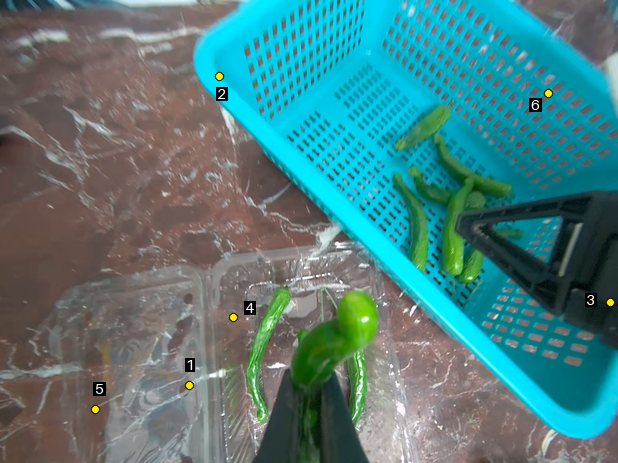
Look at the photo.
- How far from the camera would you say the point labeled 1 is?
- I'd estimate 0.223 metres.
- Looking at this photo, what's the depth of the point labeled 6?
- About 0.252 metres.
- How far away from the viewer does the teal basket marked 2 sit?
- 0.178 metres from the camera.
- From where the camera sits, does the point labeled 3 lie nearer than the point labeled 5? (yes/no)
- yes
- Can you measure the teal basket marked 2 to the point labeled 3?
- That's roughly 0.251 metres.
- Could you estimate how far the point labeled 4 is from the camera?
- That's 0.240 metres.
